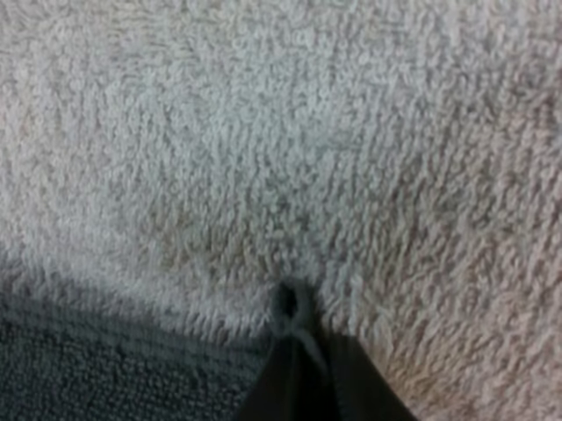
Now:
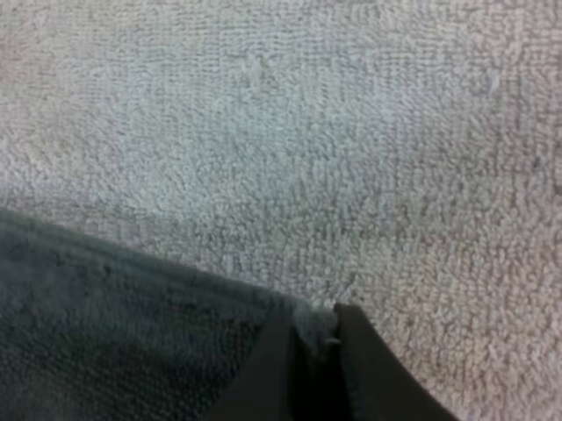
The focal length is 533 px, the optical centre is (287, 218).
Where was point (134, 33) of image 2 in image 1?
out of view
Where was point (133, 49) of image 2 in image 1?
out of view
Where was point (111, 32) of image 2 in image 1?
out of view
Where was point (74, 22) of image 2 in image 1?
out of view
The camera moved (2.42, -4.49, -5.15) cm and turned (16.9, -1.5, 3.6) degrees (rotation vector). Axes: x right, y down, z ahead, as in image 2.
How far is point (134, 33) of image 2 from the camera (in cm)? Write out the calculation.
Same point in image 1: out of view, so can't triangulate
Depth by eye ≈ 16.2 cm
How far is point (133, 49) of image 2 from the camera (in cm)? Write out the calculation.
Same point in image 1: out of view, so can't triangulate
Depth by eye ≈ 16.3 cm
